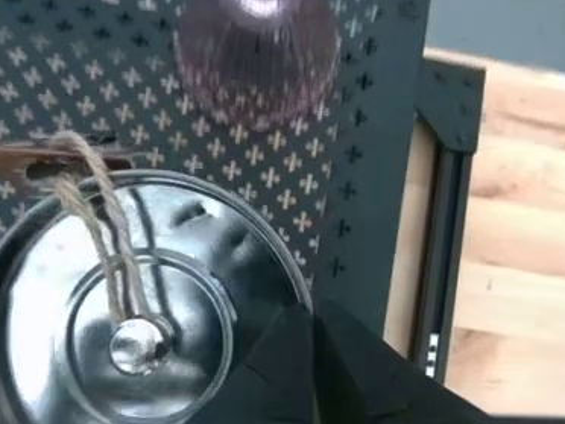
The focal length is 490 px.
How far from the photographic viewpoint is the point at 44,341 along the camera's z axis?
4.79 inches

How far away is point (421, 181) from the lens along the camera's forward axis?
13.61 inches

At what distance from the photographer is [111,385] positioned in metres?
0.119

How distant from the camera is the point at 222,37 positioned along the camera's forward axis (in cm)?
17.6

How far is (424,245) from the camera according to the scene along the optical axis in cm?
33.9

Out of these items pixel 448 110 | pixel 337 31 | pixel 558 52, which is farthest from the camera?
pixel 558 52

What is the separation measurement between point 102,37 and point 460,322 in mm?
281

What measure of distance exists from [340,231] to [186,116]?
0.080 meters

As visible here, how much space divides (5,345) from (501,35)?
140.0 cm

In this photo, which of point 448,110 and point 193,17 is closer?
point 193,17

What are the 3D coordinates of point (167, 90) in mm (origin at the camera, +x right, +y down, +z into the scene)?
(-48, -51, 207)

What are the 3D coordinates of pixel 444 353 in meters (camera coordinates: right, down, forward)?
(0.105, 0.092, 0.320)

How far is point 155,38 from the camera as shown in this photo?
21.0cm

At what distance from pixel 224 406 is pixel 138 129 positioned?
16.4 centimetres

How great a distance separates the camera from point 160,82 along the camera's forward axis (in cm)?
20.8

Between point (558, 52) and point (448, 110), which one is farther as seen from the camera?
point (558, 52)

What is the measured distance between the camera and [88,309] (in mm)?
122
